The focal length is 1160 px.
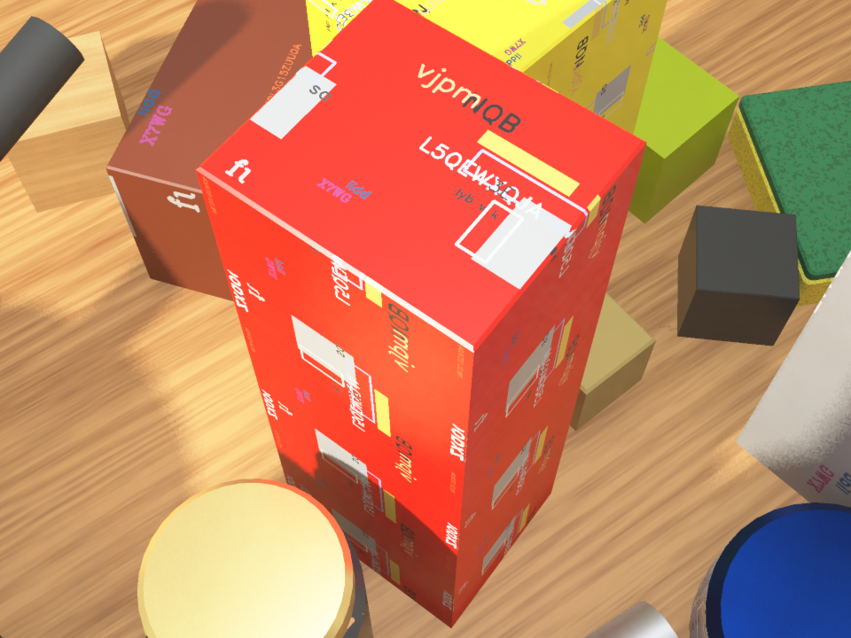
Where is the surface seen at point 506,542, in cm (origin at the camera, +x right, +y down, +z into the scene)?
(2.8, 7.8, 40.4)

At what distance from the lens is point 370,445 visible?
0.31 m

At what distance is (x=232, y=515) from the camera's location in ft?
1.03

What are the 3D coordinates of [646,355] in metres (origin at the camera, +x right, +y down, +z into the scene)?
(0.082, 0.014, 0.431)

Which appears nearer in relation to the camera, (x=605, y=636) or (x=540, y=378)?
(x=540, y=378)

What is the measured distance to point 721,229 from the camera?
0.44 metres

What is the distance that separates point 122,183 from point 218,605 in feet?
0.58

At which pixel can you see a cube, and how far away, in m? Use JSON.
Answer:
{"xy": [737, 276], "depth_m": 0.433}

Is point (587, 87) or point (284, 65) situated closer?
point (587, 87)

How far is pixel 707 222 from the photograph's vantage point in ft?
1.46

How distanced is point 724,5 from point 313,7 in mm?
287

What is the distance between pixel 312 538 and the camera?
12.19 inches

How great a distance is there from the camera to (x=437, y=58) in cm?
25.5

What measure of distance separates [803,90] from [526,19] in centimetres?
21.3

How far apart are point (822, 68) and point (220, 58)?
0.910 feet

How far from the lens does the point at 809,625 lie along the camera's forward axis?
1.224 feet

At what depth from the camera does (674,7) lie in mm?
549

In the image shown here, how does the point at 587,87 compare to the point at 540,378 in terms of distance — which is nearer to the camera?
the point at 540,378
